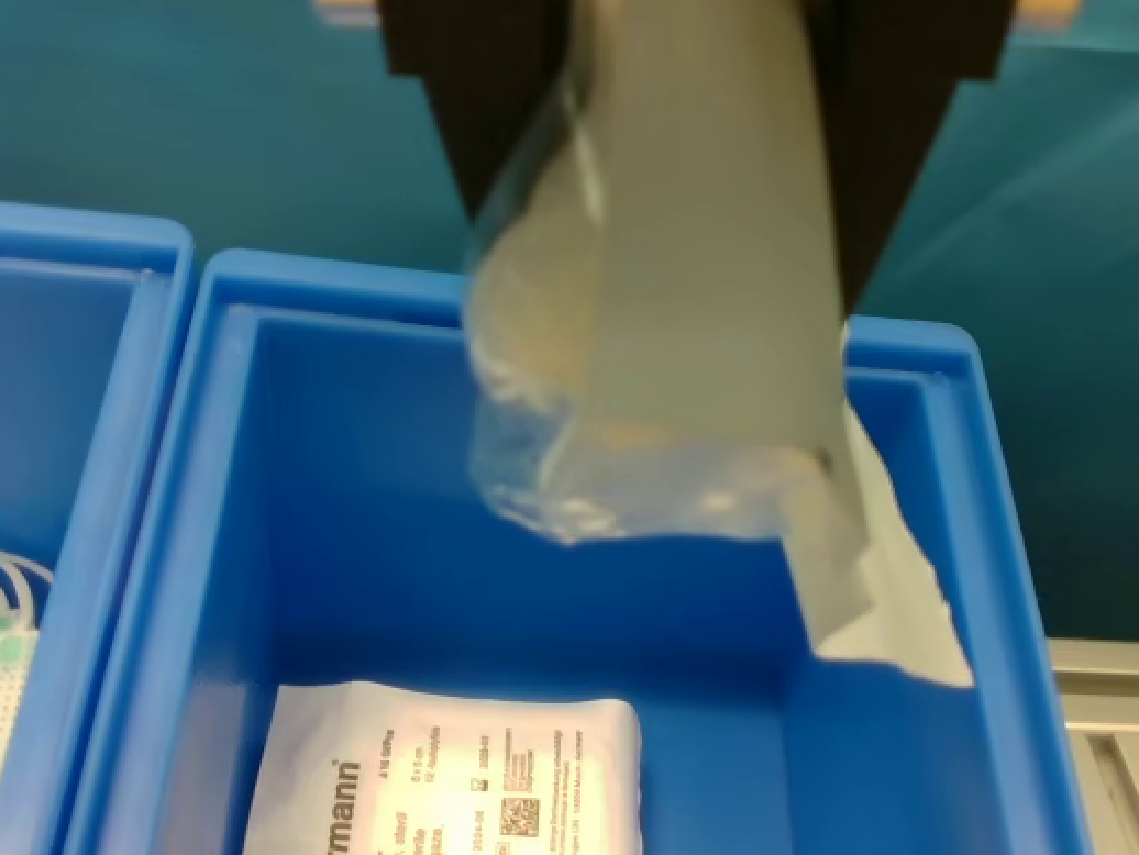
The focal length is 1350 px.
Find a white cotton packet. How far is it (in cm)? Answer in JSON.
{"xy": [418, 820], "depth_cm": 28.4}
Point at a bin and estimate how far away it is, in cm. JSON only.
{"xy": [51, 315], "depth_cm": 27.0}
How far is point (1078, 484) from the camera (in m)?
0.55
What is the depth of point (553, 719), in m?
0.30
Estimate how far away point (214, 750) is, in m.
0.23
